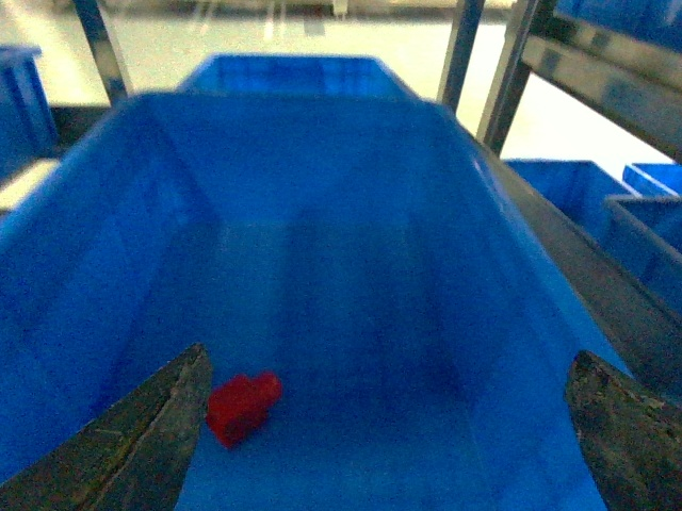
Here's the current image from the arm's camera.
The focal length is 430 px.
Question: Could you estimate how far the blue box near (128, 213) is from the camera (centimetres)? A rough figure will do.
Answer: 39

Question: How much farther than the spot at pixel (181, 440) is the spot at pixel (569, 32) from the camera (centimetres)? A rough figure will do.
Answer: 62

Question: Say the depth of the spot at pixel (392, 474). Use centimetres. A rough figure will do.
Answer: 32

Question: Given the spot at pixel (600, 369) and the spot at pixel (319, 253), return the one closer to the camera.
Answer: spot at pixel (600, 369)

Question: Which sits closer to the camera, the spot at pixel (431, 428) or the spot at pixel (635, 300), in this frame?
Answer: spot at pixel (431, 428)

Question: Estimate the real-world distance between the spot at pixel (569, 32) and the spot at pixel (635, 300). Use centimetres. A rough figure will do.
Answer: 51

